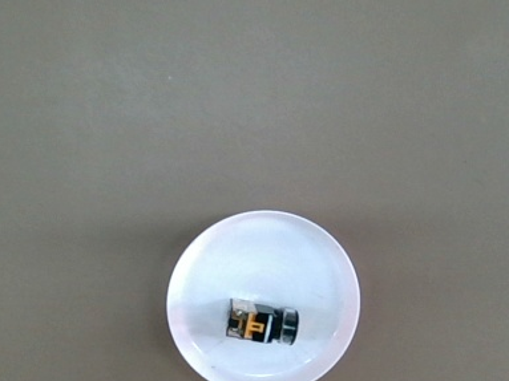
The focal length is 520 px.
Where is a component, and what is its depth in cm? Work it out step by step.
Pixel: (254, 321)
Edges: (228, 317), (296, 329)
Apparent span = sqrt((296 - 228)^2 + (329 - 317)^2) = 69 px
True span ≈ 6.6 cm
Depth = focal length * true span / apparent span = 520 * 6.6 / 69 = 49.7 cm
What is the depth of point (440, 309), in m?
0.52
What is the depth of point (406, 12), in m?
0.46
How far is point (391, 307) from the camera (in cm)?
51.6
